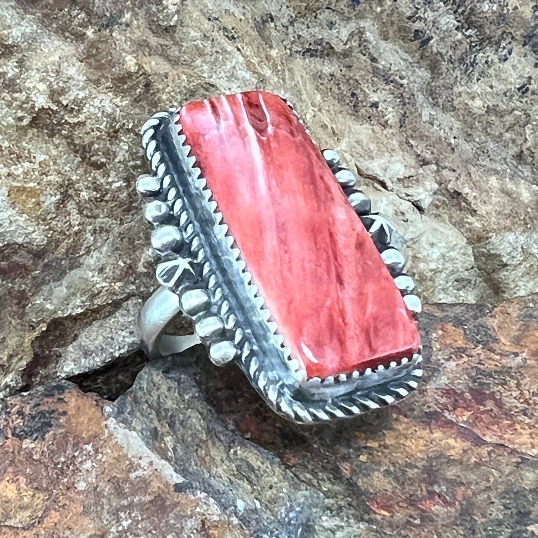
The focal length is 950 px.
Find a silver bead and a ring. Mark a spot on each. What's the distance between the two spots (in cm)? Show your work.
Silver bead: pixel (175, 272), depth ≈ 9.0 cm
Ring: pixel (276, 261), depth ≈ 8.9 cm
Gap across the image ≈ 1.0 cm
Depth gap = 9.0 - 8.9 = 0.1 cm
Distance = sqrt(gap across the image^2 + depth gap^2) = sqrt(1.0^2 + 0.1^2) = 1.0 cm
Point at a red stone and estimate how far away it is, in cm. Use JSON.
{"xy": [298, 235], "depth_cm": 9.0}
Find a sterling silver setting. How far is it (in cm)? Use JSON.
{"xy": [235, 295], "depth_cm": 9.0}
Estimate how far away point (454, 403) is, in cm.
9.4
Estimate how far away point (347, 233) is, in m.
0.092
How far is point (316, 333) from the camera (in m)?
0.087
